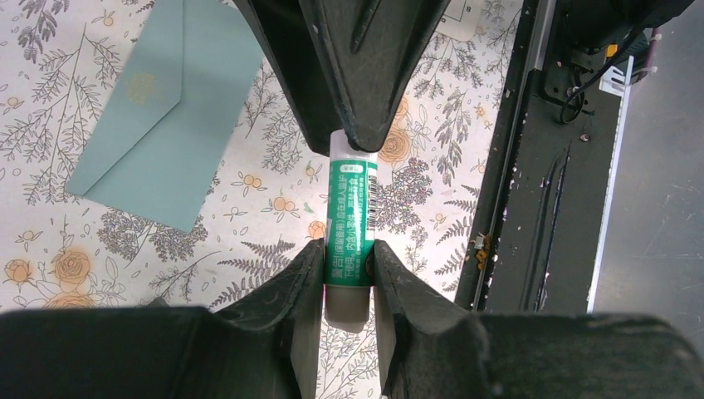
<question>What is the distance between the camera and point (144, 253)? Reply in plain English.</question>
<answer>The camera is 31.4 cm from point (144, 253).</answer>
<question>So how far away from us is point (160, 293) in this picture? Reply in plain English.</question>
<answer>Depth: 31.3 cm.</answer>
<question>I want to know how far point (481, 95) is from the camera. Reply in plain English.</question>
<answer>I'd estimate 39.5 cm.</answer>
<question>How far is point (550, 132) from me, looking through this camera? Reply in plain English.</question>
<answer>I'd estimate 40.4 cm.</answer>
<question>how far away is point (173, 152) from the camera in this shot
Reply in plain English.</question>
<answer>Point (173, 152) sits about 32.7 cm away.</answer>
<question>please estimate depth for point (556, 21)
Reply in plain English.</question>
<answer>Somewhere near 41.3 cm.</answer>
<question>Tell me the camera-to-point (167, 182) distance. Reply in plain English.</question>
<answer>I'd say 32.4 cm.</answer>
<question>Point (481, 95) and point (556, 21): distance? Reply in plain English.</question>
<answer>Close to 13.5 cm.</answer>
